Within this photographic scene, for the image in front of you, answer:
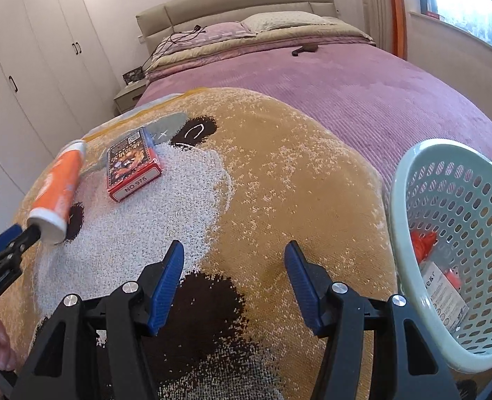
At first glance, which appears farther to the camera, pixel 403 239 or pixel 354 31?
pixel 354 31

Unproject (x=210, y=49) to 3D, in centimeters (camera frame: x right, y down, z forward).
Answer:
(-22.6, -98.9, 115.7)

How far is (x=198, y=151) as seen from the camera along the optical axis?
20.7 cm

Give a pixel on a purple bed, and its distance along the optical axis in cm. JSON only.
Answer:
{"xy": [341, 82], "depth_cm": 68.3}

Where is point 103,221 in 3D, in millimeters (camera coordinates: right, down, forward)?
(-141, 23, 180)

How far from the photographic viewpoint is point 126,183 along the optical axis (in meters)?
0.180

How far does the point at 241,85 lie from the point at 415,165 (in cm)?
78.1

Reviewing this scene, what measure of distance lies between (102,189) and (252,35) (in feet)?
4.823

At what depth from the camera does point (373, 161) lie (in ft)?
1.351

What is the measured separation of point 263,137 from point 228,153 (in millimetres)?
36

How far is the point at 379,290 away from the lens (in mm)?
102

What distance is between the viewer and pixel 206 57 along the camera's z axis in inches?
47.08

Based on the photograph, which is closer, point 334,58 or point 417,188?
point 417,188

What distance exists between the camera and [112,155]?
214 mm

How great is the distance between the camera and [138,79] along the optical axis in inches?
70.68

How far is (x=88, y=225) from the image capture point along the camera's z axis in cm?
18.2

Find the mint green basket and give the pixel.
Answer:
(407,207)

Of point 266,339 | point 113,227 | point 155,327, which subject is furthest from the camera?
point 113,227

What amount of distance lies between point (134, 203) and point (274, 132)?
0.150 m
